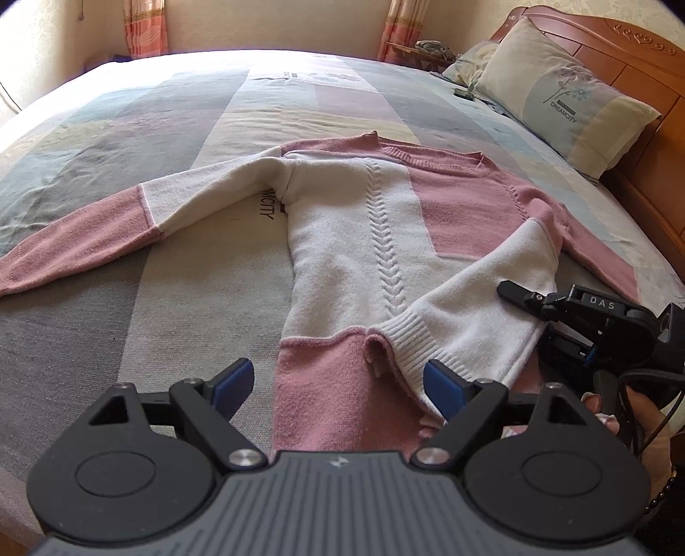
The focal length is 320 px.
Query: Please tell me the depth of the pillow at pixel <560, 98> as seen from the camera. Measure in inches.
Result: Approximately 26.1 in.
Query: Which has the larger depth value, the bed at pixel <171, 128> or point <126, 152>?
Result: It would be the bed at pixel <171, 128>.
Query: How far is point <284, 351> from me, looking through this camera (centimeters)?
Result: I'd say 21.4 cm.
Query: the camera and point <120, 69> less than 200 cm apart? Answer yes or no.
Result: yes
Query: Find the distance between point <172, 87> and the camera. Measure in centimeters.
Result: Roughly 58.3 cm from the viewpoint.
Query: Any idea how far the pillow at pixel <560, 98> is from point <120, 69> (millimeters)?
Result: About 1583 mm apart.
